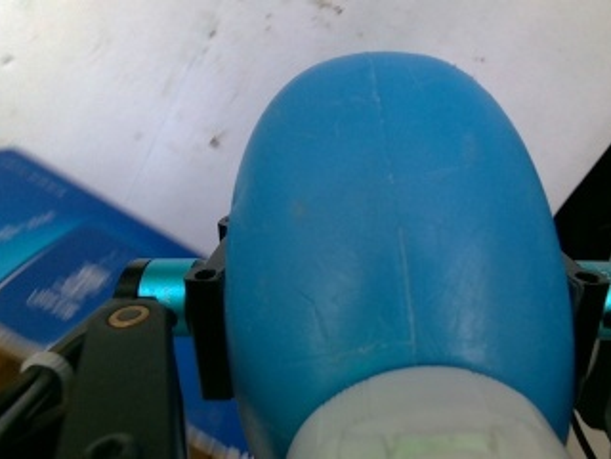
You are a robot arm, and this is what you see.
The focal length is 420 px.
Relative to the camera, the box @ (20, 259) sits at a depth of 0.236 metres.
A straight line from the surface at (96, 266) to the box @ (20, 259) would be 0.040 metres long.
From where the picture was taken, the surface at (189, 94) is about 0.313 metres away.
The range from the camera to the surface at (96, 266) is 0.266 metres.
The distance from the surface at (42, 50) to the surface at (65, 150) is 0.071 metres.
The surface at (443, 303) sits 0.063 metres from the camera.
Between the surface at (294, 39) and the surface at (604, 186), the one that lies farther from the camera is the surface at (604, 186).
